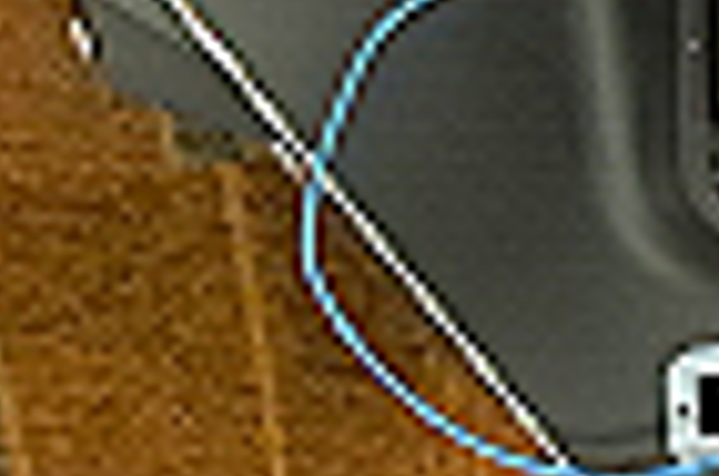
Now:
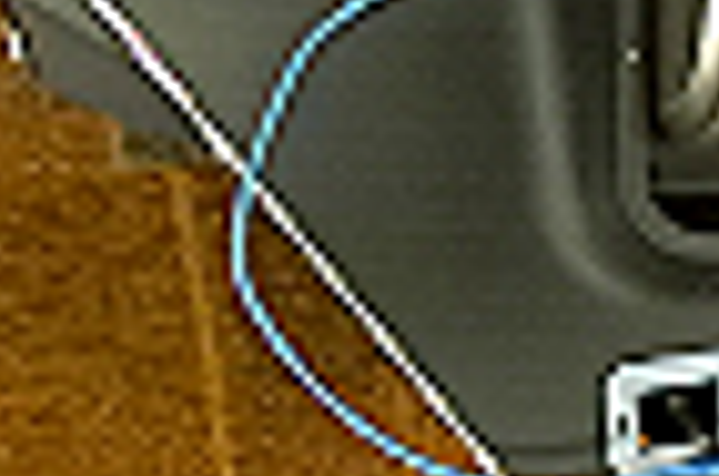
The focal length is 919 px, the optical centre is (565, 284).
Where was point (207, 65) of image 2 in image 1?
[275, 59]
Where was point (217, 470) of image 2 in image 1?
[268, 461]
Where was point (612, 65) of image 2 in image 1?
[674, 53]
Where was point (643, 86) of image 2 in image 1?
[704, 72]
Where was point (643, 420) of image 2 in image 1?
[703, 407]
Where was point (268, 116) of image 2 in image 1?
[339, 102]
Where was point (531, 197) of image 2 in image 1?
[593, 185]
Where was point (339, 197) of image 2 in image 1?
[405, 187]
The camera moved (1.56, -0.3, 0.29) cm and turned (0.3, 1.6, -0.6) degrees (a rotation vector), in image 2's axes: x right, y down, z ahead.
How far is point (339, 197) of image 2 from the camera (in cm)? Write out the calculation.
In image 1: (405, 187)
Lens distortion: small
Corrected for the turn = (405, 187) rotated by (-0.3, -1.6, 0.6) degrees = (380, 190)
Shift in x = 380 - 339 = 41 px
Pixels from centre = 380 - 565 = -185 px
Depth = (focal length × move right - pixels from centre × move ahead) / shift = (919 × 1.56 - (-185) × 0.29) / 41 = (1433.64 - (-53.65)) / 41 = 1487.29 / 41 = 36.3 cm
